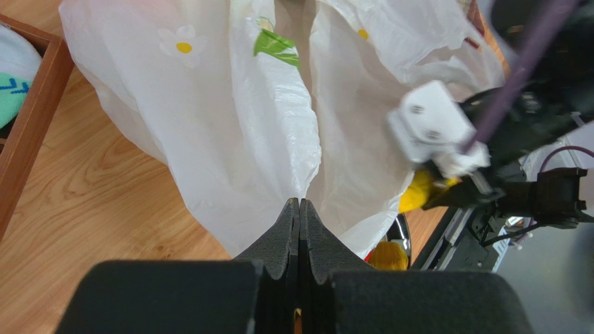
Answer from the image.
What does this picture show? A dark gripper points at a crumpled, whitish plastic bag or sheet with printed flowers on a wooden surface, with another dark device with cables on the right.
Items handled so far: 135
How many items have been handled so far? 135 items
How far does the camera sit from the wooden tray at [35, 132]? Measure in inches. No need to be exact. Just the number. 9
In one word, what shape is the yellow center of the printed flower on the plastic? Round
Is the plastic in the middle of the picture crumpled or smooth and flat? The plastic is crumpled.
